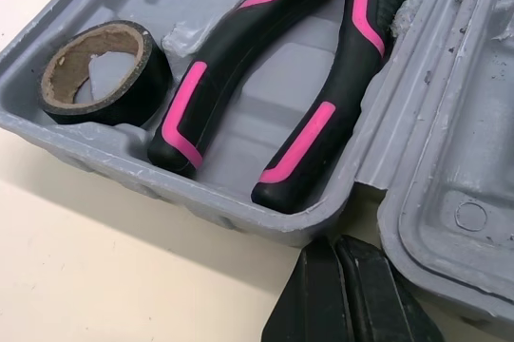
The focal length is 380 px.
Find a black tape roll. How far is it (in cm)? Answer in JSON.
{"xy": [140, 95], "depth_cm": 11.1}
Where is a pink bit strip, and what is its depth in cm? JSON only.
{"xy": [280, 172], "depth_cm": 8.9}
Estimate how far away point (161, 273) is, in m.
0.10
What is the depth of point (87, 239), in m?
0.11
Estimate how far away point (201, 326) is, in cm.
9.4
